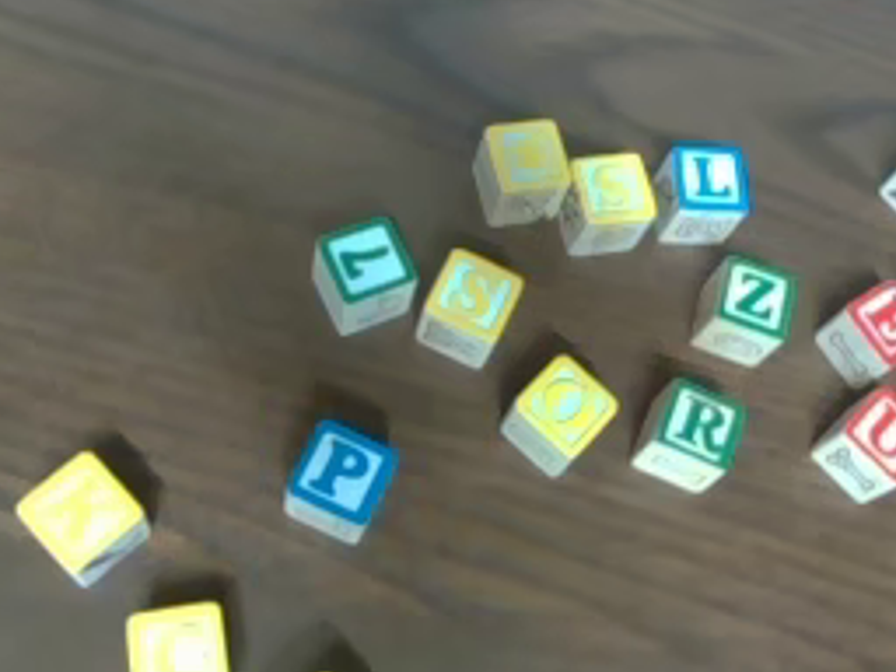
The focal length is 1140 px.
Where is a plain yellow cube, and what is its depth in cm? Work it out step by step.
Position in the image: (176, 635)
Endpoints: (132, 665), (225, 651)
Apparent span = √((225 − 132)² + (665 − 651)²) = 94 px
Real span ≈ 2.9 cm
Distance from the camera = focal length × real span / apparent span = 1140 × 2.9 / 94 = 35.2 cm
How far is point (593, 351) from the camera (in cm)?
46.2
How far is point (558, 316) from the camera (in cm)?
46.5
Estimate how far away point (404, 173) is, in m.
0.48
